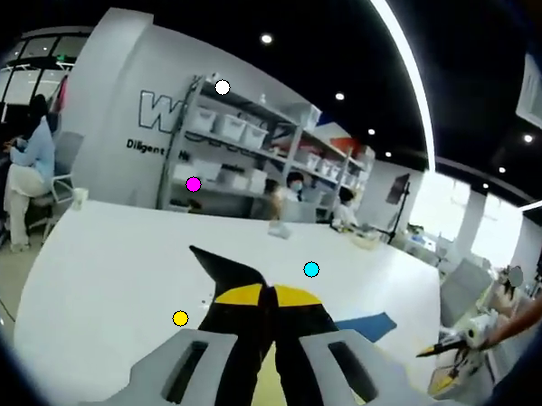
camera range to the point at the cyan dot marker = 0.8 meters.
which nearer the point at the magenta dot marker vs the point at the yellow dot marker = The point at the yellow dot marker.
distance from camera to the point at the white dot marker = 1.7 meters.
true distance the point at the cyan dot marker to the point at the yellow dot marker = 0.6 meters.
